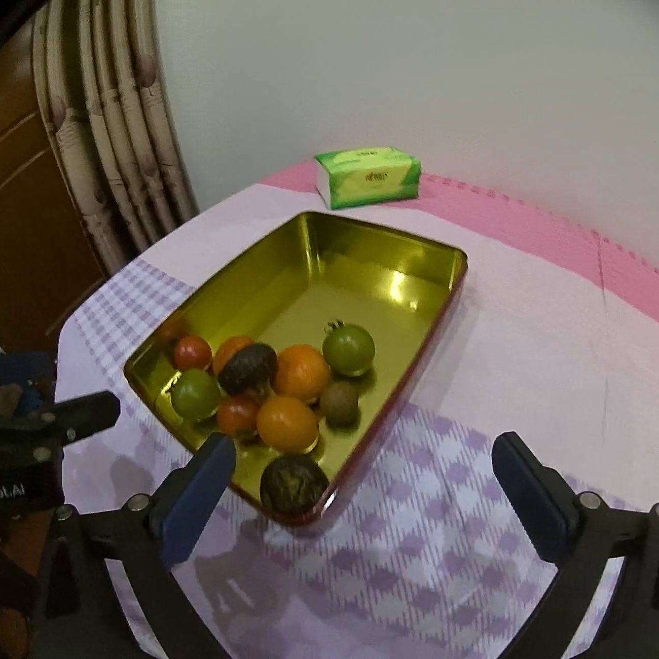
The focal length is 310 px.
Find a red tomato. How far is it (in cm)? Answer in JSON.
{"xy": [238, 410], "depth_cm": 17.8}
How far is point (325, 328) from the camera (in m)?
0.252
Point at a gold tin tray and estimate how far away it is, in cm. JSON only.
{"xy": [322, 268], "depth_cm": 30.2}
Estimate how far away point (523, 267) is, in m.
0.304
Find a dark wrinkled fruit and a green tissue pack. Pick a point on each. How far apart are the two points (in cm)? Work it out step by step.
Dark wrinkled fruit: pixel (252, 367), depth ≈ 16.9 cm
Green tissue pack: pixel (359, 177), depth ≈ 36.4 cm
Gap in the image plane ≈ 23.6 cm
Depth gap = 36.4 − 16.9 = 19.5 cm
Straight-line distance = √(gap in the image plane² + depth gap²) = √(23.6² + 19.5²) = 30.6 cm
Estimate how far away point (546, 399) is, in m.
0.202
